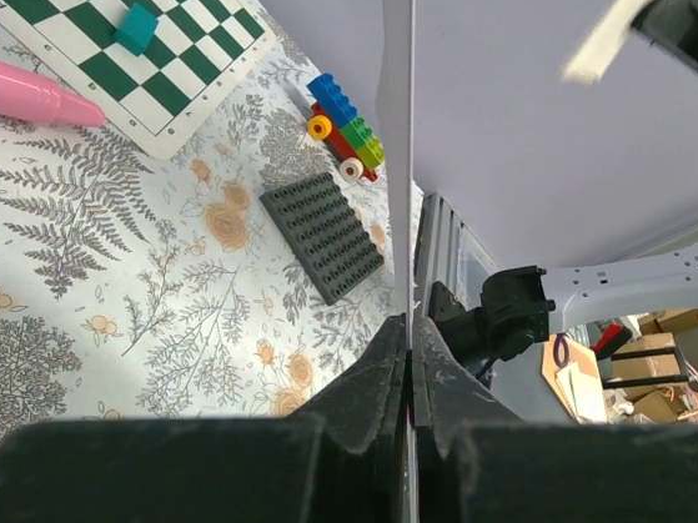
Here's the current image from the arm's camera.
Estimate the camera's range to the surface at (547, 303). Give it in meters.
0.558 meters
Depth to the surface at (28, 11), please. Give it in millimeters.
433 millimeters
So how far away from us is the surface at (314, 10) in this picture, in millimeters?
747 millimeters
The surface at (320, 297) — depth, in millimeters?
540 millimeters
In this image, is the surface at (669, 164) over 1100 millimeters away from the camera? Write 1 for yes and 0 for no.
0
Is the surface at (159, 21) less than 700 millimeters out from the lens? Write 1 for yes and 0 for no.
1
